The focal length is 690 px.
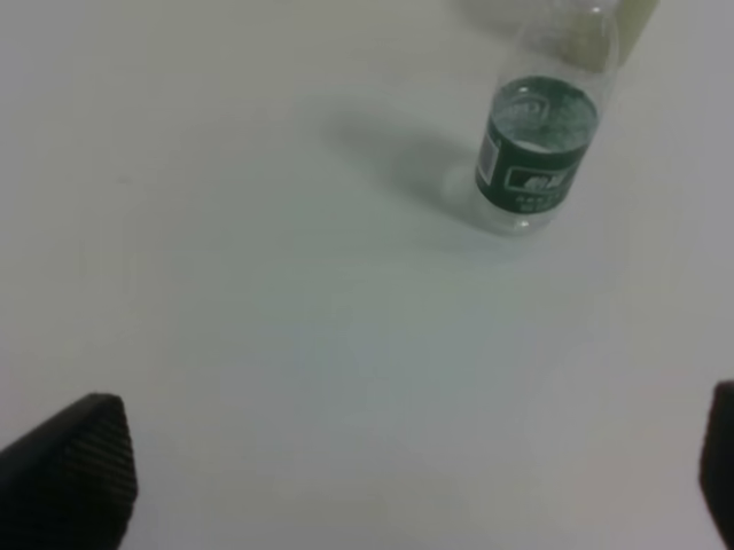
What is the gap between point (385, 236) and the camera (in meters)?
0.396

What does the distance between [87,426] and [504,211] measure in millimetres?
299

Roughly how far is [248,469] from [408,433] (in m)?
0.074

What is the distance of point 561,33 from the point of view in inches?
12.19

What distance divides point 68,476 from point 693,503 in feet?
0.958

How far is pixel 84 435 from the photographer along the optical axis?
0.353ft

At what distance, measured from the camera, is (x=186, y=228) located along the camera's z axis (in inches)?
15.34

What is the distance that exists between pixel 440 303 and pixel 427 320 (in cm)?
1.4

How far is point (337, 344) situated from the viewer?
1.151 ft

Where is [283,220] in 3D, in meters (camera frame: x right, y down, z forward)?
(-0.051, -0.034, 0.398)

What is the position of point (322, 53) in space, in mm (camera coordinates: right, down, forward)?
(-36, -160, 494)

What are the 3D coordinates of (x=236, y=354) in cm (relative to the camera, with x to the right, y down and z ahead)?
(-6.7, 3.7, 34.3)

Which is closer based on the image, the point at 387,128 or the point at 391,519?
the point at 391,519

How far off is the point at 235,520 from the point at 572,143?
23.0 centimetres

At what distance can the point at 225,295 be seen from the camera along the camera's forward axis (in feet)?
1.194

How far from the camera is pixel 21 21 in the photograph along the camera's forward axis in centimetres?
49.3

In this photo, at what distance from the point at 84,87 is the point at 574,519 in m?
0.388

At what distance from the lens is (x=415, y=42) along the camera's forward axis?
50.9 centimetres

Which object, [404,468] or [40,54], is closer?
[404,468]

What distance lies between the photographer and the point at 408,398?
13.20 inches

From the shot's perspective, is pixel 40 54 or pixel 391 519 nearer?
pixel 391 519
